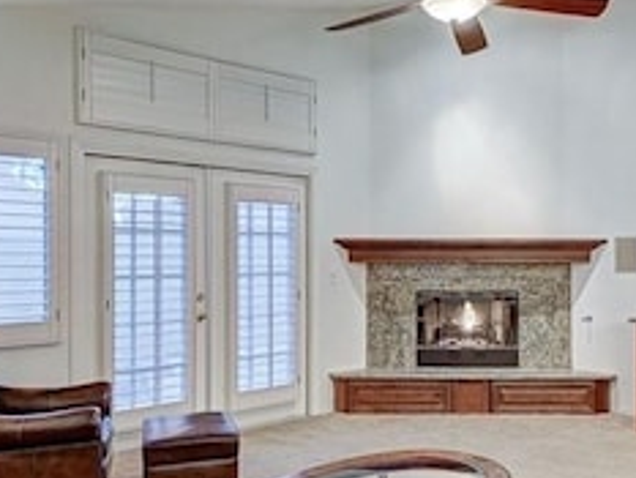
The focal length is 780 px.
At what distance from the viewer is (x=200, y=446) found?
13.1ft

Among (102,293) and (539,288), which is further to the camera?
(539,288)

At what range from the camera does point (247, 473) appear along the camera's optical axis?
15.7ft

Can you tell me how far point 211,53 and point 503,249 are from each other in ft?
9.24

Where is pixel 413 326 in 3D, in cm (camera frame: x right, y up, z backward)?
(86, -76, -671)

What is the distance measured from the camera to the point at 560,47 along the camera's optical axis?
6.39 meters

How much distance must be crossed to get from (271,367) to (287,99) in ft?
7.18

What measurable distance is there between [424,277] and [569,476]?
2.56 meters

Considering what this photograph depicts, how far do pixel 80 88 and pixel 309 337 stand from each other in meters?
2.67

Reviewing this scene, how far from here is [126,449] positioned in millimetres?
5376

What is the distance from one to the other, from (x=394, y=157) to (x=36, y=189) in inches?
120

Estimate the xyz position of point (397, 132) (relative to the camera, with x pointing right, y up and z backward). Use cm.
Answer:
(74, 95, -690)

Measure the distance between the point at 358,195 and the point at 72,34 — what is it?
275 centimetres

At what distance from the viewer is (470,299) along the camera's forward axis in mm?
6678

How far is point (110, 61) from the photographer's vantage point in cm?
546

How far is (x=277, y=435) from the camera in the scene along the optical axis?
19.0ft

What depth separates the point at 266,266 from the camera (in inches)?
250

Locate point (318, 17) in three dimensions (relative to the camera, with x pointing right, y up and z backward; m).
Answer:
(0.03, 1.87, -6.62)

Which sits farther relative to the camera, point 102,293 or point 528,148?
point 528,148

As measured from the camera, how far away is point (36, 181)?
5.16 metres
